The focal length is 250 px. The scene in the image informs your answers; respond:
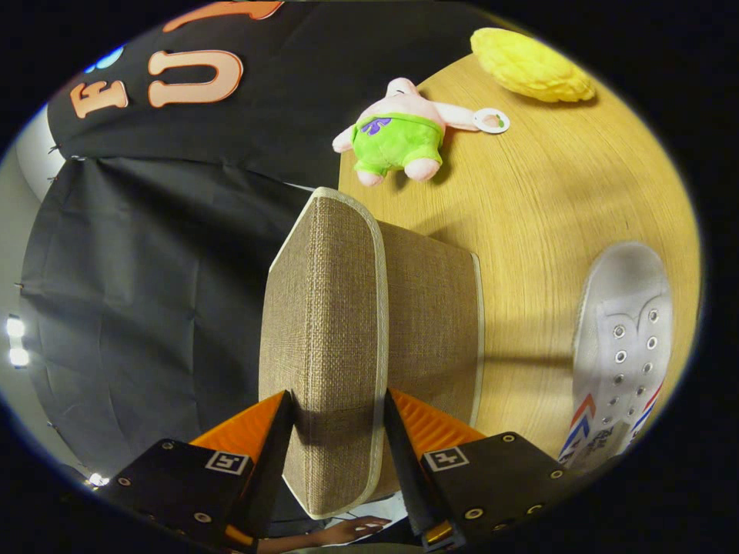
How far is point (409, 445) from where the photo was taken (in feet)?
0.268

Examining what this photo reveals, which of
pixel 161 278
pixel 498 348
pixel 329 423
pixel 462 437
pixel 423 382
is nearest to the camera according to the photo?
pixel 462 437

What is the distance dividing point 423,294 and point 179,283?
2.541 feet

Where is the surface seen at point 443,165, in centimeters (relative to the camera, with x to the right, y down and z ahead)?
(10.7, -17.6, 31.0)

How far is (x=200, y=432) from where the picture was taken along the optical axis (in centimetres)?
56.9

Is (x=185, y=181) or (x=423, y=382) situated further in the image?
(x=185, y=181)

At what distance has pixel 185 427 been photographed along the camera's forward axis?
0.547m

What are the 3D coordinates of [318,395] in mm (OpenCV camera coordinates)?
(-25, 70, 116)

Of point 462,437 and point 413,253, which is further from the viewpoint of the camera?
point 413,253

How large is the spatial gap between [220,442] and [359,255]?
13.7 centimetres

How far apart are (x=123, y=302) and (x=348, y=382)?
2.924 feet

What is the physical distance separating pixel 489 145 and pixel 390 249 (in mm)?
220

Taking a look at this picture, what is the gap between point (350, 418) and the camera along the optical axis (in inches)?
4.74

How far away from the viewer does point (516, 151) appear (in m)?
0.213

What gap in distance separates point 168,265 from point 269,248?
354 millimetres

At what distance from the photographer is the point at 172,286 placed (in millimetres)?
623

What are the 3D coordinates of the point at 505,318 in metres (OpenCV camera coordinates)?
(0.138, 0.046, 0.225)

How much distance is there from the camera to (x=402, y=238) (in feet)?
0.650

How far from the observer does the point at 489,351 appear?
9.25 inches

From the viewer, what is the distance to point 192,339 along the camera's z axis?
630mm

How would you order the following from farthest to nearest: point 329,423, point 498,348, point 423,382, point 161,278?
1. point 161,278
2. point 498,348
3. point 423,382
4. point 329,423

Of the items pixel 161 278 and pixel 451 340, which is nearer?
pixel 451 340

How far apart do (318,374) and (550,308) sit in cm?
20.4
